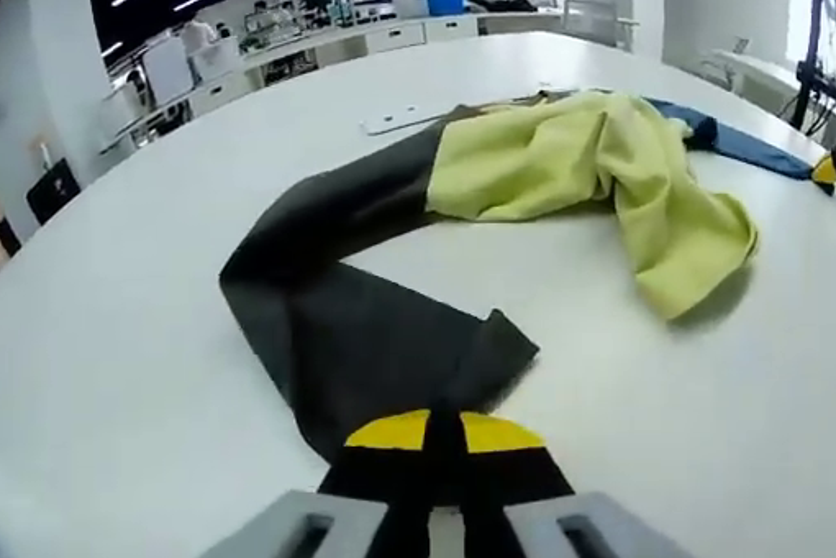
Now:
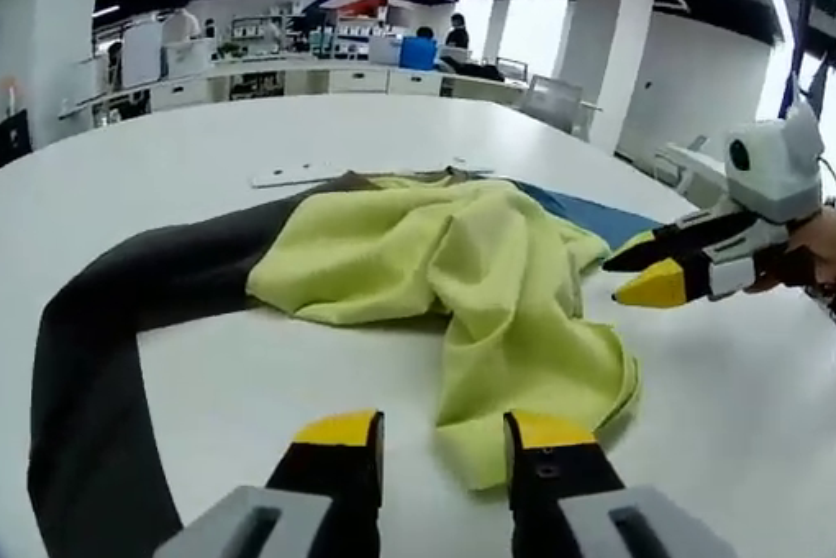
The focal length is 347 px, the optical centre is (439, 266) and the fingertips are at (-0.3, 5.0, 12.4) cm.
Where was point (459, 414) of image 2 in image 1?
[649, 262]
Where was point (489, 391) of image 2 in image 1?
[663, 243]
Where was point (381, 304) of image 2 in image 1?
[552, 196]
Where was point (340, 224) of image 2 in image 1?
[488, 139]
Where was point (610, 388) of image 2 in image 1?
[741, 236]
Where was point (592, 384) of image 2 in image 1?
[728, 234]
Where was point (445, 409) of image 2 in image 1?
[639, 259]
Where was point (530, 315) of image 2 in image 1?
[676, 182]
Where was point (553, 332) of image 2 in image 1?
[693, 196]
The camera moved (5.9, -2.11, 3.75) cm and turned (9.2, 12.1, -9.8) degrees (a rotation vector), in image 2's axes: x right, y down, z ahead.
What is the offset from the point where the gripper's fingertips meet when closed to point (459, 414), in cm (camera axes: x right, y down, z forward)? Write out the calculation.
Same point in image 1: (649, 262)
Lens distortion: too large to triangulate
Depth by eye ≈ 13.2 cm
Right of the camera ≈ 0.8 cm
Down from the camera ≈ 6.0 cm
From the fingertips = (right, down, depth) − fingertips = (0.8, 6.0, 13.2) − (-0.3, 5.0, 12.4) = (1.1, 1.0, 0.8) cm
Would the fingertips close on that exact spot? maybe
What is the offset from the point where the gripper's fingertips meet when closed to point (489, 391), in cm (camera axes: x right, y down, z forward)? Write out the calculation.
Same point in image 1: (663, 243)
Lens distortion: too large to triangulate
Depth by eye ≈ 13.5 cm
Right of the camera ≈ 2.0 cm
Down from the camera ≈ 5.1 cm
From the fingertips = (right, down, depth) − fingertips = (2.0, 5.1, 13.5) − (-0.3, 5.0, 12.4) = (2.3, 0.1, 1.1) cm
Would the fingertips close on that exact spot? maybe
